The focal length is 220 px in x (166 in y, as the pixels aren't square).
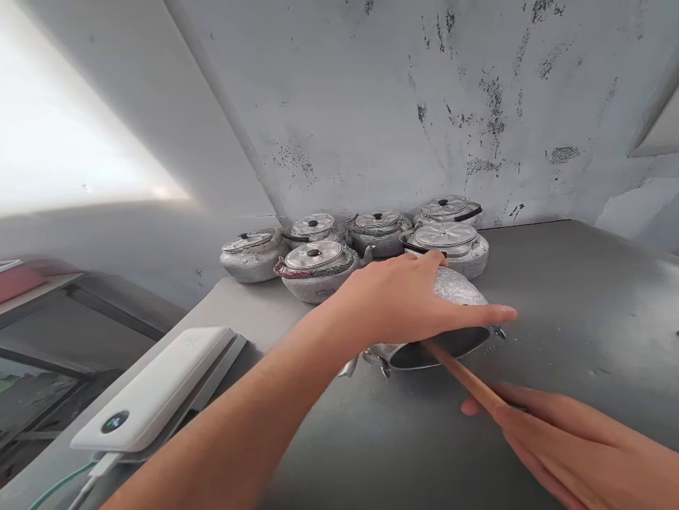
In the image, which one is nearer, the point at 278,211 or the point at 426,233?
the point at 426,233

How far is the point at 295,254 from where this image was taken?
42.0 centimetres

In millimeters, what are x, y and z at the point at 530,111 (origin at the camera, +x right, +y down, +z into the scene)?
(362, -365, 364)

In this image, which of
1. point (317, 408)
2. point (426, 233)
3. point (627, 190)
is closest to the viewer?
point (317, 408)

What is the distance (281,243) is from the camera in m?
0.53

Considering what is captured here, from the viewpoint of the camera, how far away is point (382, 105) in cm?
40.9

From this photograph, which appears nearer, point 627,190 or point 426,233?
point 426,233

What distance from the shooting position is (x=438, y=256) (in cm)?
21.3

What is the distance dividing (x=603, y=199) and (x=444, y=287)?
0.68 metres

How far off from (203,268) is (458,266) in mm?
809

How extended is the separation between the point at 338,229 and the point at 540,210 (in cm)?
54.0

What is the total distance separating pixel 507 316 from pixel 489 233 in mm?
425

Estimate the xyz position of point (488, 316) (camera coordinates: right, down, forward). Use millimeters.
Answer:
(110, 61, 149)

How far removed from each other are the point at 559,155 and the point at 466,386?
0.62 meters

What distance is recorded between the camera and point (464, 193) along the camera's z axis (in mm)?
499

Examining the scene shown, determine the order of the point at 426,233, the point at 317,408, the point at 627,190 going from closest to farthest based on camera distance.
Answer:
the point at 317,408 → the point at 426,233 → the point at 627,190

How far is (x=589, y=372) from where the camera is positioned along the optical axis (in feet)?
0.63

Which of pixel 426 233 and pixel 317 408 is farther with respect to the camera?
pixel 426 233

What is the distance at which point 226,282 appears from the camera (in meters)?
0.56

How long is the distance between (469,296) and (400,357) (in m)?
0.15

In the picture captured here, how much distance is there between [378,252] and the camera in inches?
18.68

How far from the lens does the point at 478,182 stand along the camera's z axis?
481 mm

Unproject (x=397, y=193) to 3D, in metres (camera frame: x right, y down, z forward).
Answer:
(0.143, -0.203, 0.530)
